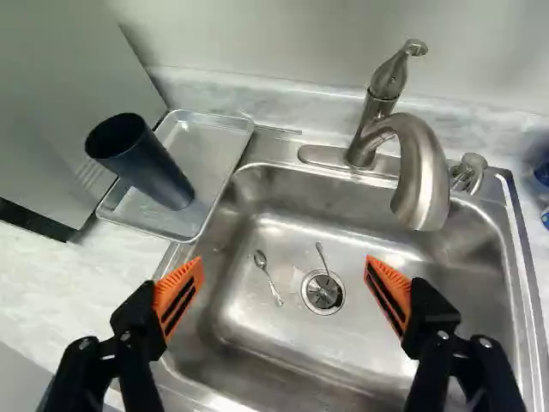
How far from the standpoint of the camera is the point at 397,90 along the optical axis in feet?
0.935

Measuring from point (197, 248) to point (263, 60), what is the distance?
1.312ft

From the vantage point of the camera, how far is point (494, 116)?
14.30 inches

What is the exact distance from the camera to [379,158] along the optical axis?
1.422 ft

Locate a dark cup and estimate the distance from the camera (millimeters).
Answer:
(147, 166), 301 millimeters

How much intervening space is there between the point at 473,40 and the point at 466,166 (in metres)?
0.197

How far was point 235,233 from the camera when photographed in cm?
54.7

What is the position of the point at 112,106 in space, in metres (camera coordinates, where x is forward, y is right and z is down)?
(0.388, -0.327, -0.209)

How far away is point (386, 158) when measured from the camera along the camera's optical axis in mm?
434

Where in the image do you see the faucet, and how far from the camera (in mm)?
(418, 172), 191 mm

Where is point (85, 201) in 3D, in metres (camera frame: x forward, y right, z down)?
(0.379, -0.370, -0.024)

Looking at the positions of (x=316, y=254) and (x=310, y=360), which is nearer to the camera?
(x=310, y=360)

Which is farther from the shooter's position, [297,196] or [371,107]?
[297,196]

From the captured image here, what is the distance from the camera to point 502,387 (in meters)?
0.079

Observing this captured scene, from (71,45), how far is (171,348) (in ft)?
1.643

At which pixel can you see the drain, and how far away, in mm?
[323, 293], 535 mm

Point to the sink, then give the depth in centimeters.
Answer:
(244, 318), 51.7 centimeters

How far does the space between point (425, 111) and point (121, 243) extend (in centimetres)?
63.9

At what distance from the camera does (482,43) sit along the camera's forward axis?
11.81 inches

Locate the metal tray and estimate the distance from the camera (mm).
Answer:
(225, 142), 492 mm

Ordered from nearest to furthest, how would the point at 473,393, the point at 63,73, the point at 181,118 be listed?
the point at 473,393 < the point at 63,73 < the point at 181,118

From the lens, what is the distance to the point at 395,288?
13.2 centimetres
